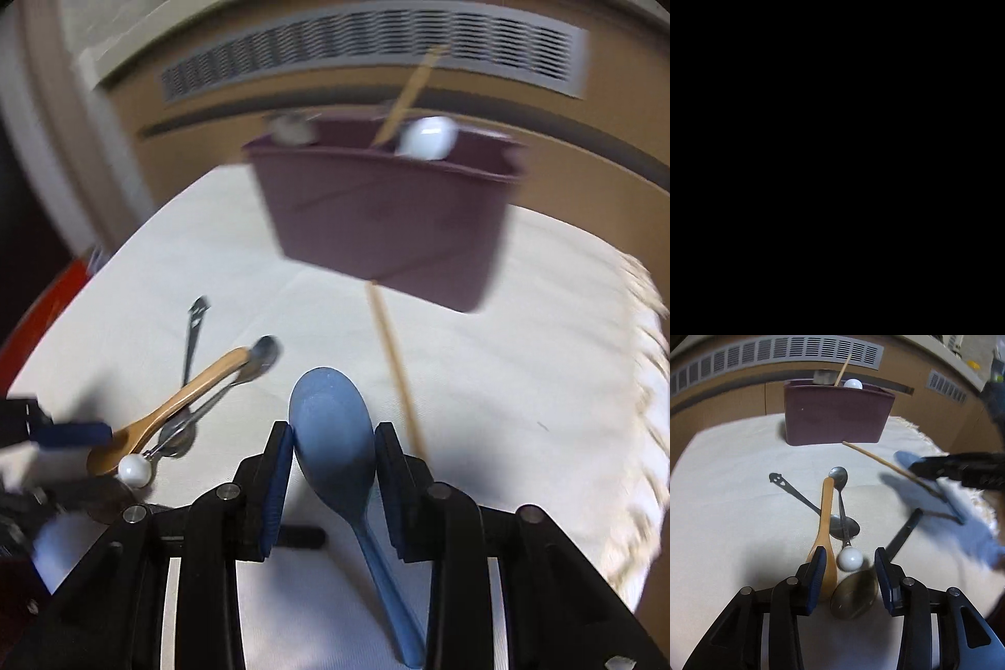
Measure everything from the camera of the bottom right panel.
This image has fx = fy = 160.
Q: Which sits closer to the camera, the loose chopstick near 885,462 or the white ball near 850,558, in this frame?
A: The white ball is nearer the lens.
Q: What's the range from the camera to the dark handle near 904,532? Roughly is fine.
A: It's about 0.17 meters away.
